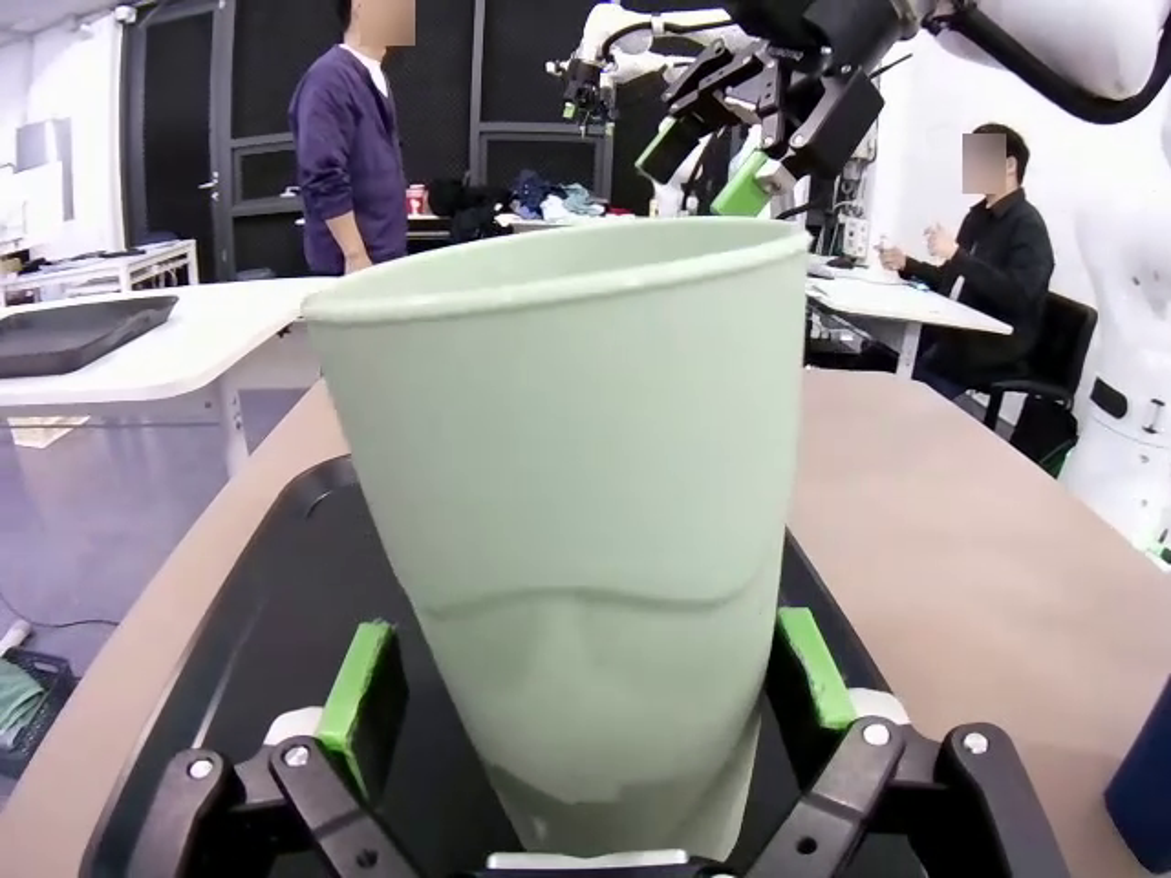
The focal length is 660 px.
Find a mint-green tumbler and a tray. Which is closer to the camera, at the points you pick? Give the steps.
Mint-green tumbler: at (568, 403), depth ≈ 7.5 cm
Tray: at (63, 339), depth ≈ 61.1 cm
Comparison: 7.5 < 61.1
Closer: mint-green tumbler
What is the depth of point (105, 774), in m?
0.169
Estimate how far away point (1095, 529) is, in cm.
36.2
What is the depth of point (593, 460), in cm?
7.8
